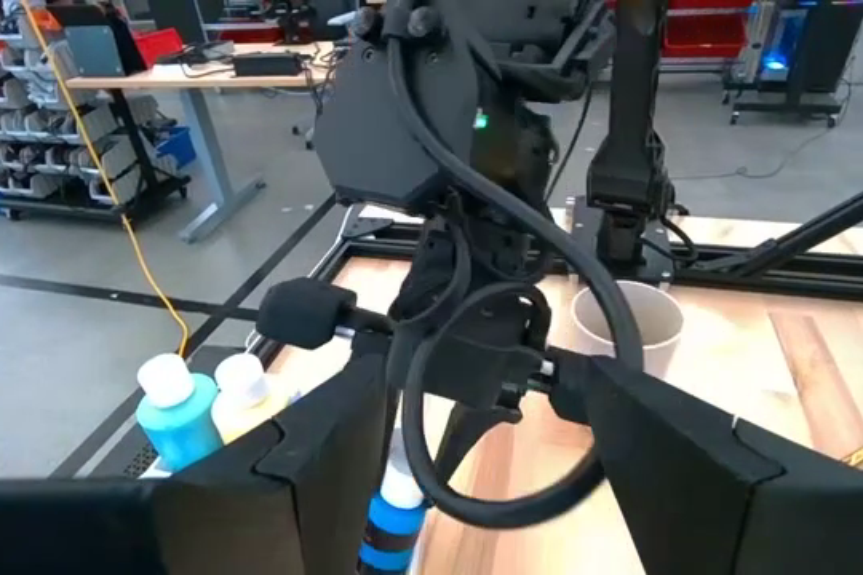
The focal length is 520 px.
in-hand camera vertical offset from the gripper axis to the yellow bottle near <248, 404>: Down by 11.6 cm
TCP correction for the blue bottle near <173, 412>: Left by 17.8 cm and down by 12.4 cm
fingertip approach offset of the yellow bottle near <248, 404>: 17.4 cm
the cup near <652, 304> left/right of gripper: Right
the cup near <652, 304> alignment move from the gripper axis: Right by 16.0 cm and down by 9.7 cm
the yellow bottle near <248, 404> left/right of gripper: Left
